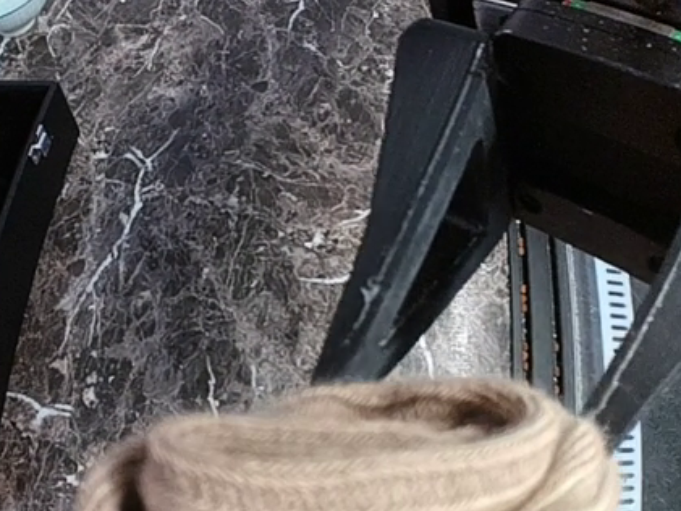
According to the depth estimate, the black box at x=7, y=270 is 14.5 inches from the camera.
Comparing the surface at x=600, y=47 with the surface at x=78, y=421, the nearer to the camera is the surface at x=600, y=47.
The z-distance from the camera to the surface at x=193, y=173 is 18.9 inches.
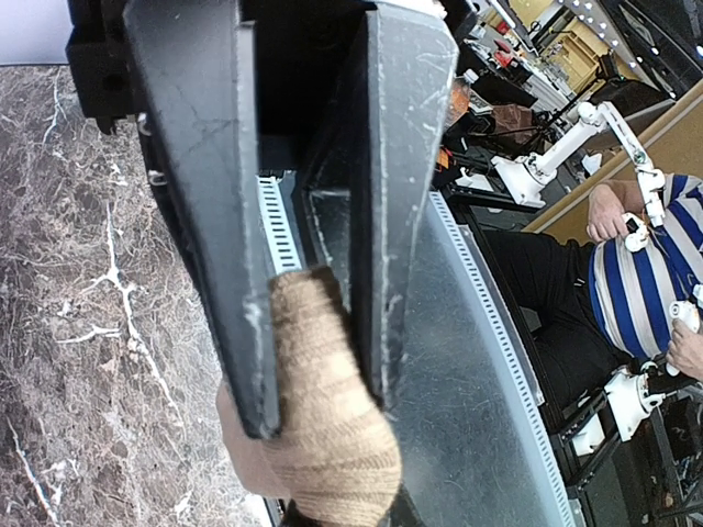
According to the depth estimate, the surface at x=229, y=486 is 12.5 inches from the camera.
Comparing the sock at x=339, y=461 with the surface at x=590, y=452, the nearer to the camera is the sock at x=339, y=461.
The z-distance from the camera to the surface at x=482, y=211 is 34.0 inches.
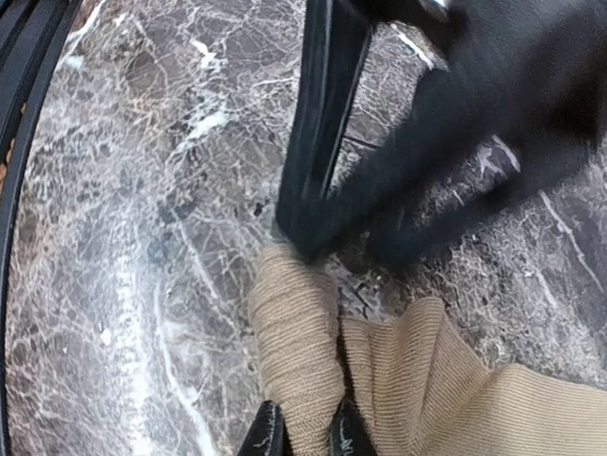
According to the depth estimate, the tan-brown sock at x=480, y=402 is 4.1 inches from the camera.
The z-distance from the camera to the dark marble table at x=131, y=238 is 4.7 inches.
